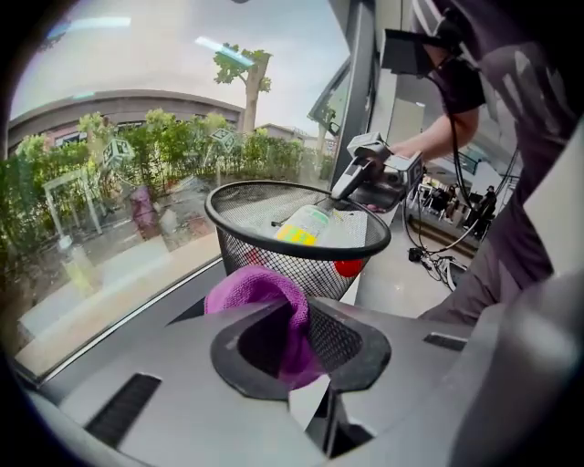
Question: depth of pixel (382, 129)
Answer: Depth: 124.5 centimetres.

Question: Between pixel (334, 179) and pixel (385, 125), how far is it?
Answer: Straight line: 118.6 centimetres.

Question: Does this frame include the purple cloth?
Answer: Yes.

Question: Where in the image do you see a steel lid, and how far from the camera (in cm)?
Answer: I can't answer that: there isn't a steel lid in the photo.

